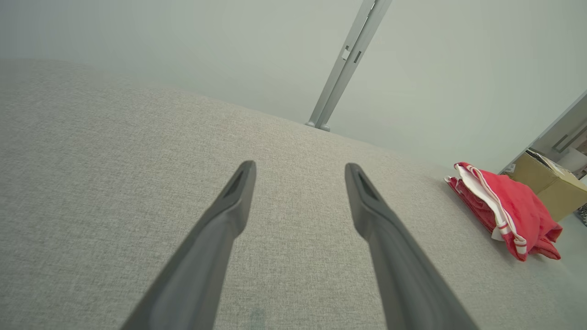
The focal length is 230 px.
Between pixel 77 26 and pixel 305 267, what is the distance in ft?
2.42

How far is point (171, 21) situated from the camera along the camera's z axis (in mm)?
529

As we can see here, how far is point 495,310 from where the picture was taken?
237 mm

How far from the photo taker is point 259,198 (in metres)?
0.23

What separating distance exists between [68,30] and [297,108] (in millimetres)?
618

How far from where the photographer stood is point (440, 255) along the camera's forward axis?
0.881 feet

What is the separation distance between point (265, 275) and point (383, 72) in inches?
27.35

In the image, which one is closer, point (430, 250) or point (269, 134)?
point (430, 250)

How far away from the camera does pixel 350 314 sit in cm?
18.0

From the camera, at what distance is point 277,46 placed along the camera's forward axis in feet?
1.97

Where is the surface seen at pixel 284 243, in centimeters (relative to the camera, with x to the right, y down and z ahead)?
(-0.9, 8.0, 20.7)

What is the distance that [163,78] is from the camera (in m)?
0.60

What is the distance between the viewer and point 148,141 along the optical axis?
0.24 metres

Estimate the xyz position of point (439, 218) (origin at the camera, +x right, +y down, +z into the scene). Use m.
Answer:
(0.218, 0.093, 0.331)

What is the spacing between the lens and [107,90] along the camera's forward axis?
0.956 ft

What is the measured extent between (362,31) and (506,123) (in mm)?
743

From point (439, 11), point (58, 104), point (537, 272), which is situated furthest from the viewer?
point (439, 11)

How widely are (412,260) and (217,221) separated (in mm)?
59

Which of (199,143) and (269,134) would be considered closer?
(199,143)

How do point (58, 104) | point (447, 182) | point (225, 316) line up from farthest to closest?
point (447, 182), point (58, 104), point (225, 316)

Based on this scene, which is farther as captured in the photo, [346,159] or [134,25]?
[134,25]

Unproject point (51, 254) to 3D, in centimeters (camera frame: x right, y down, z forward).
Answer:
(-16.1, 6.5, 13.6)

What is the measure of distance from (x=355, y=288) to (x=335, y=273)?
0.82 inches
